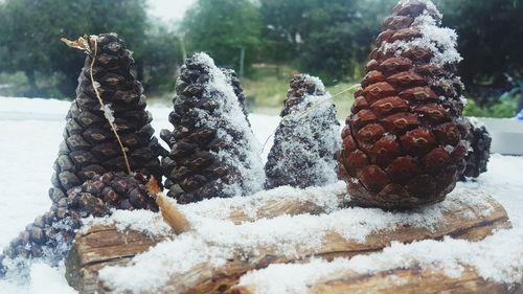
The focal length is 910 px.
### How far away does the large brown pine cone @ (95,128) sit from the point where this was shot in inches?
That's 24.4 inches.

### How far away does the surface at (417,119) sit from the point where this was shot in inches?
That's 21.9 inches.

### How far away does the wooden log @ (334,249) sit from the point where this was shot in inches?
That's 20.6 inches.

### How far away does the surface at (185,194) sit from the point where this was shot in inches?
That's 24.4 inches.

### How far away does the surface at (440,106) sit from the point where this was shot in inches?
That's 22.2 inches.

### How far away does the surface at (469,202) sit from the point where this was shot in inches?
That's 23.8 inches.

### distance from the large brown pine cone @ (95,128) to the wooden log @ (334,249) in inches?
About 7.7 inches.

